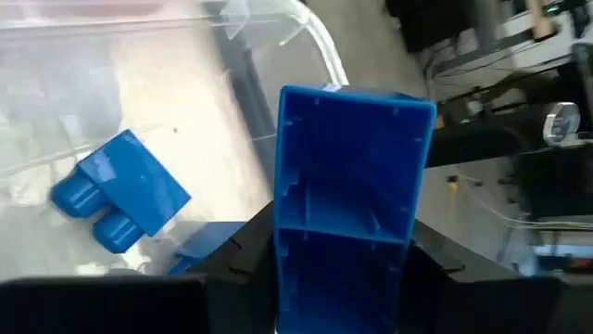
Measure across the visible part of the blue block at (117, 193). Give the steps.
True span ≈ 6.6 cm
Edge pixels: (84, 158), (154, 234)
Apparent span = sqrt((154 - 84)^2 + (234 - 158)^2) = 103 px
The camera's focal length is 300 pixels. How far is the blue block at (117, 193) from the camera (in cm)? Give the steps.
Depth = focal length * true span / apparent span = 300 * 6.6 / 103 = 19.2 cm
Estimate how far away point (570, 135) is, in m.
0.846
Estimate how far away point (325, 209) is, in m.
0.080
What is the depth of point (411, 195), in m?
0.069
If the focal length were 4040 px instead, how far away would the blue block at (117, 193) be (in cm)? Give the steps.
Depth = focal length * true span / apparent span = 4040 * 6.6 / 103 = 258.9 cm
